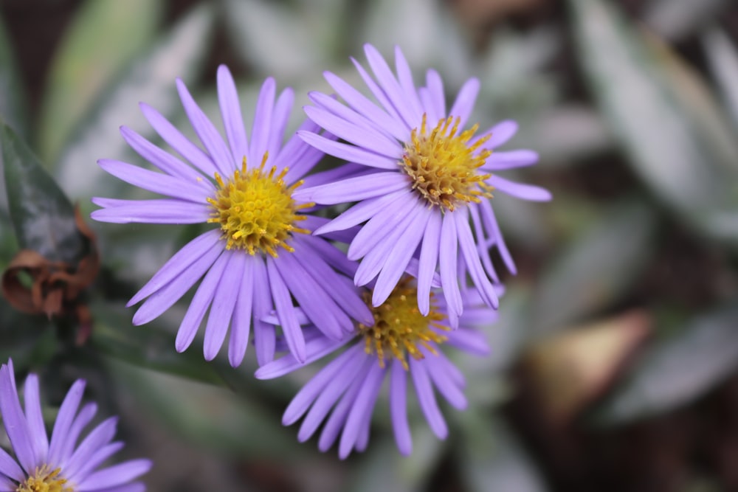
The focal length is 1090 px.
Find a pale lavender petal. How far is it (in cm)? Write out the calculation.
Position in the image: (153, 212)
Endpoints: (90, 214), (209, 212)
Apparent size = √((209 − 90)² + (214 − 212)²) = 119 px
Physical size ≈ 1.1 cm
Distance from the camera = focal length × physical size ÷ apparent size = 1090 × 1.1 ÷ 119 = 10.1 cm
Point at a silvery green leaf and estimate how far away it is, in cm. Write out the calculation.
Position in the image: (595, 268)
Endpoints: (533, 328), (652, 210)
Apparent size = √((652 − 533)² + (328 − 210)²) = 168 px
Physical size ≈ 2.7 cm
Distance from the camera = focal length × physical size ÷ apparent size = 1090 × 2.7 ÷ 168 = 17.5 cm
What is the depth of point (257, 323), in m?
0.103
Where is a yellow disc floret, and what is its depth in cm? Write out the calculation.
Position in the image: (257, 209)
Endpoints: (215, 172), (294, 249)
Apparent size = √((294 − 215)² + (249 − 172)²) = 110 px
Physical size ≈ 1.1 cm
Distance from the camera = focal length × physical size ÷ apparent size = 1090 × 1.1 ÷ 110 = 10.9 cm
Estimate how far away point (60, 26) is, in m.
0.212
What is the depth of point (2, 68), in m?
0.146
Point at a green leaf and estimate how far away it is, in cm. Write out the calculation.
Position in the image: (126, 107)
Endpoints: (66, 189), (210, 5)
Apparent size = √((210 − 66)² + (189 − 5)²) = 234 px
Physical size ≈ 3.1 cm
Distance from the camera = focal length × physical size ÷ apparent size = 1090 × 3.1 ÷ 234 = 14.4 cm
